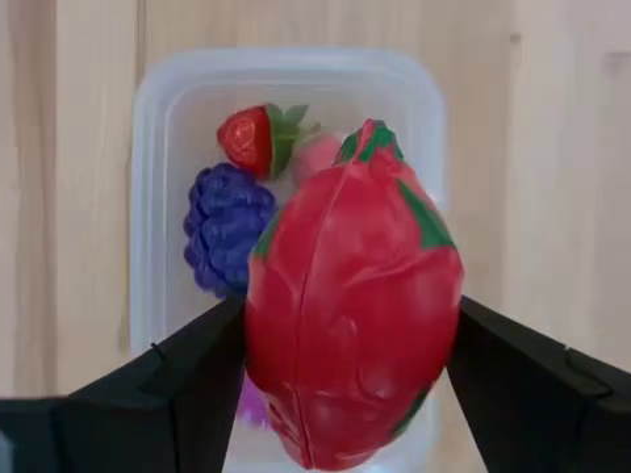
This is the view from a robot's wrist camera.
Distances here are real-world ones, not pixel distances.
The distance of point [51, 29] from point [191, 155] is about 99 millimeters.
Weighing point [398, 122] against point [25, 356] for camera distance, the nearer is point [398, 122].
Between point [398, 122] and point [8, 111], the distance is 202 millimeters.
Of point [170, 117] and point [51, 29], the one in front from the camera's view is point [170, 117].
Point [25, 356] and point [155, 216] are 124 millimeters apart.
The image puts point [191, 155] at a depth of 219 millimeters.
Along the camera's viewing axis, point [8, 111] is 218 millimeters out.
